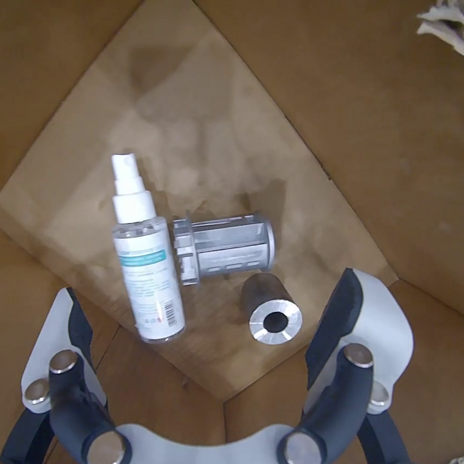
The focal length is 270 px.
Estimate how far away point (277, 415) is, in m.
0.227
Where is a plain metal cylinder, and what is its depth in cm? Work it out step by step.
Position in the image: (269, 308)
Opposite edges: (248, 319), (291, 297)
Size in the image = √((291 - 248)² + (319 - 297)²) = 48 px
Real size ≈ 3.4 cm
Distance from the camera = focal length · real size / size in the image = 270 · 3.4 / 48 = 19.1 cm
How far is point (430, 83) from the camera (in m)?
0.072
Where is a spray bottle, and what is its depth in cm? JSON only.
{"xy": [140, 234], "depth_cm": 17.7}
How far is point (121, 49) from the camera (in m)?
0.169
